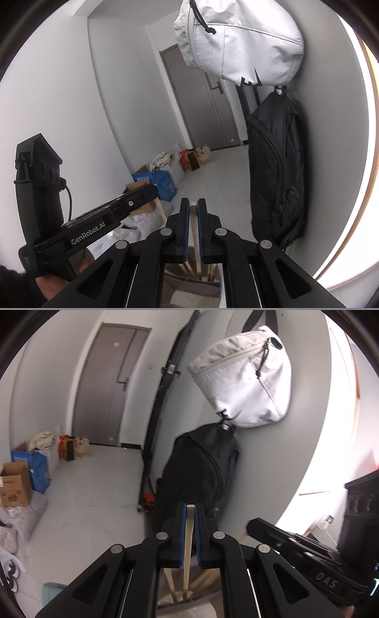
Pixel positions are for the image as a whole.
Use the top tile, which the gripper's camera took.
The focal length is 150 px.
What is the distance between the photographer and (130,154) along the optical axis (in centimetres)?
142.4

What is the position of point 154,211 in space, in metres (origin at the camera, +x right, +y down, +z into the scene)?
(-0.328, 0.391, 1.150)

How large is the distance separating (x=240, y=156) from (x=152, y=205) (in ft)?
4.27

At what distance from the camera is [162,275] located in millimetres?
53

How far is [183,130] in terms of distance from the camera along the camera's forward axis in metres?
2.53

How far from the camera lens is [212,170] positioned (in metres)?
1.80

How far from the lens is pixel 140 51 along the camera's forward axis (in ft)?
5.36

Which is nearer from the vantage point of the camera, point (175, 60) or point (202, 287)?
point (202, 287)

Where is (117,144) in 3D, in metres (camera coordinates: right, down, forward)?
(-0.739, -0.197, 1.278)

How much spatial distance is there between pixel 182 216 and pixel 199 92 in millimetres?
2417

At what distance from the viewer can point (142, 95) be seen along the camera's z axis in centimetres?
166.8

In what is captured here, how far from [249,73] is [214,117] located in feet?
7.21

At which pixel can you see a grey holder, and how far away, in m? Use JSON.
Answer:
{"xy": [189, 288], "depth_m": 0.161}

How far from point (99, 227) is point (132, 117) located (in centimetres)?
164.3

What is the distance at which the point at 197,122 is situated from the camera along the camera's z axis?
2445 mm

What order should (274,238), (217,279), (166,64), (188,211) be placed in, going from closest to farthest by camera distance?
(188,211), (217,279), (274,238), (166,64)

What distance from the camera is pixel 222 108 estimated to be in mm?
2184

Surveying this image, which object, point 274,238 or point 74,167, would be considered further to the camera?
point 74,167
